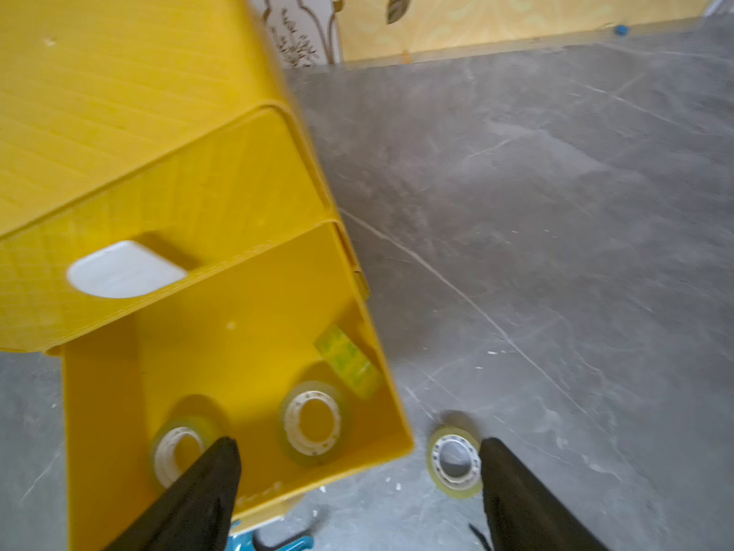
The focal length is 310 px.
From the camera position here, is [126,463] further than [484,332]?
No

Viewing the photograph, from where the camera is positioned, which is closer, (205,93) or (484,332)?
(205,93)

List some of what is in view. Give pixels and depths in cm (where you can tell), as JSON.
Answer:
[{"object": "open yellow plastic drawer", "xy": [102, 405], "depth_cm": 19.0}, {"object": "see-through tape rolls", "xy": [314, 396]}]

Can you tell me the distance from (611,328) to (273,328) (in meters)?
0.280

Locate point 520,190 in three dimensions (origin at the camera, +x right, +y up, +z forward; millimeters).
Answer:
(156, 80, 324)

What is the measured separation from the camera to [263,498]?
0.531 feet

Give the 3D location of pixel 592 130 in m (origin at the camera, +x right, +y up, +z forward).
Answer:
(0.234, 0.141, 0.335)

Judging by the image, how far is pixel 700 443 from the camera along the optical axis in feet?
0.788

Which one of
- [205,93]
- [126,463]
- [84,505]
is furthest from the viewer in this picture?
[126,463]

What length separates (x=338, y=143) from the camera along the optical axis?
376 mm

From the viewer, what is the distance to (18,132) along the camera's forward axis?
117mm

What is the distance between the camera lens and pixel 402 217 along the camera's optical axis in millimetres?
332

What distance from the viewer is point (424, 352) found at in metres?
0.286

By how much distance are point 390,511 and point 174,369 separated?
0.200 metres

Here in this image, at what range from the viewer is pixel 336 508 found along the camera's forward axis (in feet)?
0.837

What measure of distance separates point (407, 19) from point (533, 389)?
413mm

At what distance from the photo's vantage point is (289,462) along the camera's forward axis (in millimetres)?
194

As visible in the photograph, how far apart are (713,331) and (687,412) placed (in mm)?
68
